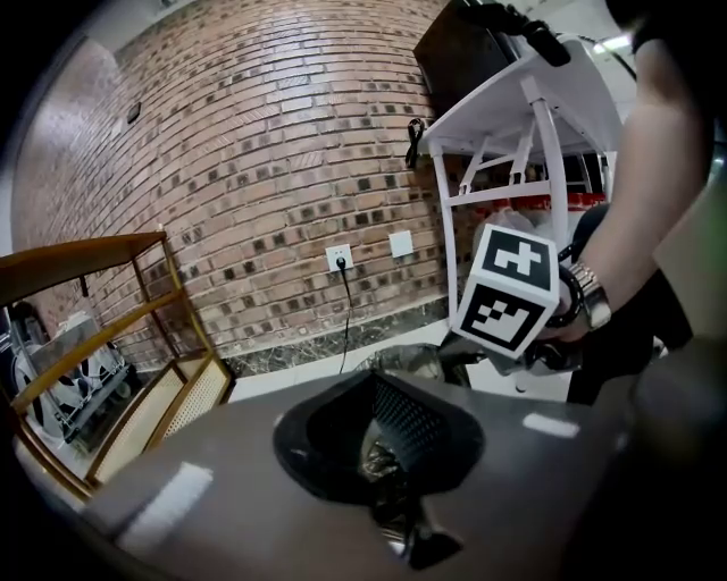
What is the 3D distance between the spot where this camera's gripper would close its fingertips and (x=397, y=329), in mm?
646

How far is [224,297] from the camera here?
54.5cm

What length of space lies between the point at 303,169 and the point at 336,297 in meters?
0.474

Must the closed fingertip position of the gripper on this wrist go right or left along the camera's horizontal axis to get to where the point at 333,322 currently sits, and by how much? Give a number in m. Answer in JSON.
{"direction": "left", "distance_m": 0.147}

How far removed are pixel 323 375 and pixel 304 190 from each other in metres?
0.674

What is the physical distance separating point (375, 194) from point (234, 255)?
0.549 m

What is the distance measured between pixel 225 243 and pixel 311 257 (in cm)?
32.2

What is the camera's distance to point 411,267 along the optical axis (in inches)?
26.88

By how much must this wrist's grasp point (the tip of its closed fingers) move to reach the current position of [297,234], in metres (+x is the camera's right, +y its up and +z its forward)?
(-0.251, 0.236, 0.442)

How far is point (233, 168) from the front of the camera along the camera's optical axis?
430mm

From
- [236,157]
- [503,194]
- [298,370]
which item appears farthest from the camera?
[298,370]

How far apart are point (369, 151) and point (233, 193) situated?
0.499 metres

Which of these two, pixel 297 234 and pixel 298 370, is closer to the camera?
pixel 297 234

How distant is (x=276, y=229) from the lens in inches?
20.90

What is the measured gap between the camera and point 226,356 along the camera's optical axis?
0.595 metres

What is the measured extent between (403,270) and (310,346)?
0.490 meters

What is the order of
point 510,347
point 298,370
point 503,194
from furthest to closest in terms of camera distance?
point 298,370 > point 503,194 > point 510,347

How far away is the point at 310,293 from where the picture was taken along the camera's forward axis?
24.43 inches

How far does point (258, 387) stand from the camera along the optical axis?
0.572 m

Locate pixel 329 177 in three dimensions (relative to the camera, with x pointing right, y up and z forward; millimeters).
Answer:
(-129, 375, 522)

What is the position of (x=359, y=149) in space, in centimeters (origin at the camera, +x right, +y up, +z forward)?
(-3.0, 48.9, 51.2)

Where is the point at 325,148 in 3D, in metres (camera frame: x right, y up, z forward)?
(-0.146, 0.479, 0.486)

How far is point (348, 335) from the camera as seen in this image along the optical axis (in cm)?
68.6

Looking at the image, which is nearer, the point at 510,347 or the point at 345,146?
the point at 510,347

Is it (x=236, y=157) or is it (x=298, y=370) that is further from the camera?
(x=298, y=370)

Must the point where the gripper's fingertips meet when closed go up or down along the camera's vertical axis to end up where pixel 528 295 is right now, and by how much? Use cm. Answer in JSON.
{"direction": "up", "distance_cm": 4.8}

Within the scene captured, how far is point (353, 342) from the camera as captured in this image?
70.1 centimetres
